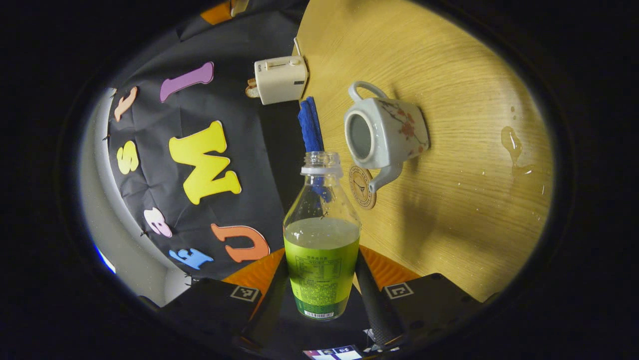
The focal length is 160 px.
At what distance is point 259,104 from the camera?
0.530m

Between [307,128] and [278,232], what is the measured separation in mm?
529

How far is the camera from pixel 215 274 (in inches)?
27.69

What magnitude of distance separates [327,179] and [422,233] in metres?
0.155

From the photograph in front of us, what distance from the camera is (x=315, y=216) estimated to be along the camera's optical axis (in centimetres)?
10.2

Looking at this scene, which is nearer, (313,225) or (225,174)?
(313,225)

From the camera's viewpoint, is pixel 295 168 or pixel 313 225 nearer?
pixel 313 225

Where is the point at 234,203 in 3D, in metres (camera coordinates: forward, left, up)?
(0.627, 0.369, -0.098)

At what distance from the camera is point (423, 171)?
0.472 feet

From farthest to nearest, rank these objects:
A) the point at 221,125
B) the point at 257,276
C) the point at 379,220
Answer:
1. the point at 221,125
2. the point at 379,220
3. the point at 257,276

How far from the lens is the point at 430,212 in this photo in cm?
14.4

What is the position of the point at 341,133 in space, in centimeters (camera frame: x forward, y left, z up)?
(32.3, -4.8, 12.2)

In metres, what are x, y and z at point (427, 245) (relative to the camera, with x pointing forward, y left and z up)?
(0.154, -0.137, -0.087)

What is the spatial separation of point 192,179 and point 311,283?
2.382 feet

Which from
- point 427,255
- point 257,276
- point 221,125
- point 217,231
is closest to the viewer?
point 257,276

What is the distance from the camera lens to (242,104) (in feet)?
1.682

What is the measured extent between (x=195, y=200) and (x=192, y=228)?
20.7cm

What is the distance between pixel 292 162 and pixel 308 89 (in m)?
0.323

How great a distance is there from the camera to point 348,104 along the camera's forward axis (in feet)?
0.828

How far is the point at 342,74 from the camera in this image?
225 millimetres

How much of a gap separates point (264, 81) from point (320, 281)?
0.486 metres

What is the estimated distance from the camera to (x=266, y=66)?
1.012 ft

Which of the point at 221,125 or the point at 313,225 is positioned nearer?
the point at 313,225
